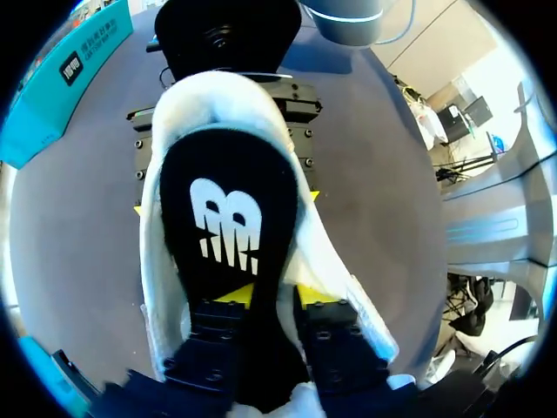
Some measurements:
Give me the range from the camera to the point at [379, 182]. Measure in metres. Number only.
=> 0.198
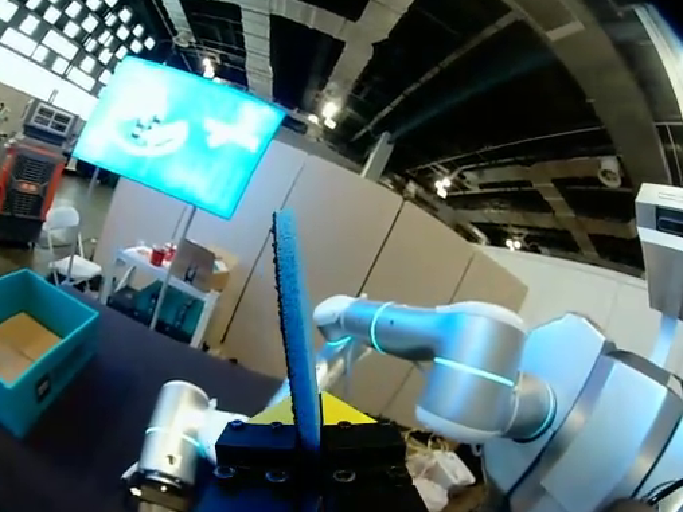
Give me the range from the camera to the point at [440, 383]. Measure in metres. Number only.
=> 0.316
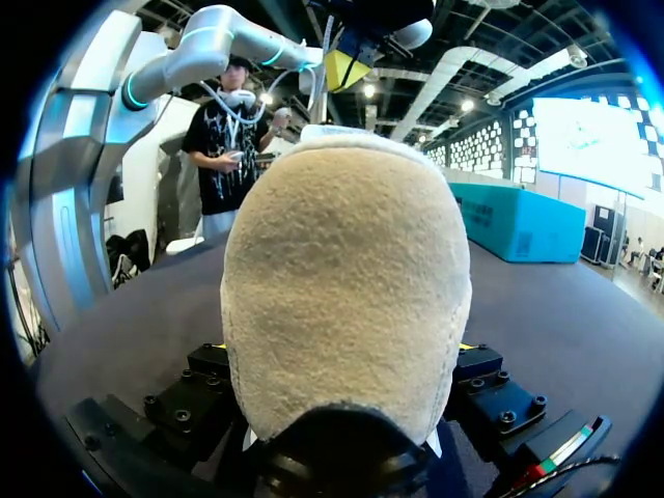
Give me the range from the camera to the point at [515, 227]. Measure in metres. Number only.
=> 0.312
